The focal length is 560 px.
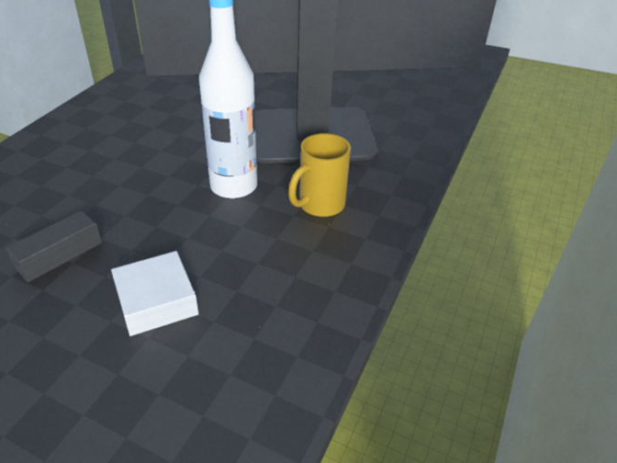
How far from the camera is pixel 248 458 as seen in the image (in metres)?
0.551

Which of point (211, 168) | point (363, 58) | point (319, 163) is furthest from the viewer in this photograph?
point (363, 58)

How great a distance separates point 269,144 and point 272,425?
1.719 ft

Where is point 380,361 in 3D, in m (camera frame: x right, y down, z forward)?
(0.224, 0.407, 1.765)

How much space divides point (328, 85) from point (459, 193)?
1642 mm

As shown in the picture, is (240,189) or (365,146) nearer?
(240,189)

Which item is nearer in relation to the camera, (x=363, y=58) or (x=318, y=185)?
(x=318, y=185)

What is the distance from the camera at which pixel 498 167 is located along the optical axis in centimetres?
258.9

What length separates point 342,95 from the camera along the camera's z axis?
1.125 meters

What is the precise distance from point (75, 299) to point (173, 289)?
0.140 meters

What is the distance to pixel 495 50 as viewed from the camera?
130.5 centimetres

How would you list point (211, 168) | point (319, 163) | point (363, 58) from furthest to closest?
1. point (363, 58)
2. point (211, 168)
3. point (319, 163)

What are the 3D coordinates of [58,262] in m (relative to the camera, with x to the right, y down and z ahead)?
(-0.340, 0.042, 0.736)

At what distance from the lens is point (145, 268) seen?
69.2cm

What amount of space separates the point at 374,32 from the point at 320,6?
0.106 metres

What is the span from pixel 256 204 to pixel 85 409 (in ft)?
1.287

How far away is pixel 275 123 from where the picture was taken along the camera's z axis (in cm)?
101.9

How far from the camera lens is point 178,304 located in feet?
2.165

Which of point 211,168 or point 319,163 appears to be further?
point 211,168

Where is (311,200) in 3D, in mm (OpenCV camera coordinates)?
(4, -46, 825)

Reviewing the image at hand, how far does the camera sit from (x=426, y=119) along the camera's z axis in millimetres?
1061

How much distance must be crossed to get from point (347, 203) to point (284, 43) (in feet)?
0.904

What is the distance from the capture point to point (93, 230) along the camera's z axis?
0.754 m
